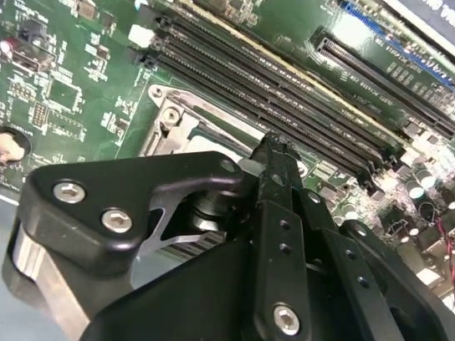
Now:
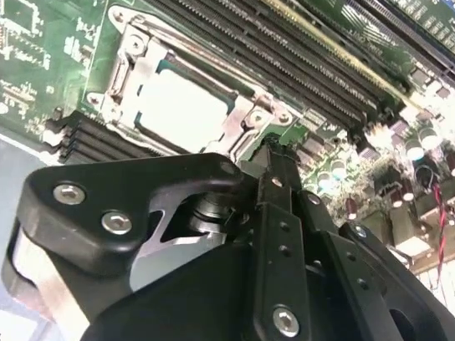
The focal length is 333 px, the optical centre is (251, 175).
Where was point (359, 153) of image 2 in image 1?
[370, 196]
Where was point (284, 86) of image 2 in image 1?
[301, 143]
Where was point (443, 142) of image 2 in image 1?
[437, 181]
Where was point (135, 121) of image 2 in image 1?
hidden
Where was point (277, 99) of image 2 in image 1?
hidden
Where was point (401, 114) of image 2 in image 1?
[402, 159]
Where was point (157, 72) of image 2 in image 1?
[189, 138]
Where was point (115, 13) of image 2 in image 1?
[153, 91]
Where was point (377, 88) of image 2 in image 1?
[379, 139]
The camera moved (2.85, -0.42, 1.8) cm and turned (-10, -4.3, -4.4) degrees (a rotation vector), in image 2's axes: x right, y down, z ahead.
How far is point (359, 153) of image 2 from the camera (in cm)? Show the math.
In image 1: (370, 196)
Lens distortion: small
Without the rotation = (370, 196) rotated by (10, 4.3, 4.4) degrees = (400, 148)
Disparity in x = 400 − 359 = 41 px
Pixels from centre = 400 − 251 = 149 px
Depth = (focal length × move right − pixels from centre × move ahead) / disparity = (333 × 2.85 − 149 × 1.8) / 41 = (949.05 − 268.2) / 41 = 680.85 / 41 = 16.6 cm
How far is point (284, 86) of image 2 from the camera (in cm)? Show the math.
In image 1: (301, 143)
Lens distortion: small
Without the rotation = (301, 143) rotated by (10, 4.3, 4.4) degrees = (334, 87)
Disparity in x = 334 − 284 = 50 px
Pixels from centre = 334 − 251 = 83 px
Depth = (focal length × move right − pixels from centre × move ahead) / disparity = (333 × 2.85 − 83 × 1.8) / 50 = (949.05 − 149.4) / 50 = 799.65 / 50 = 16.0 cm
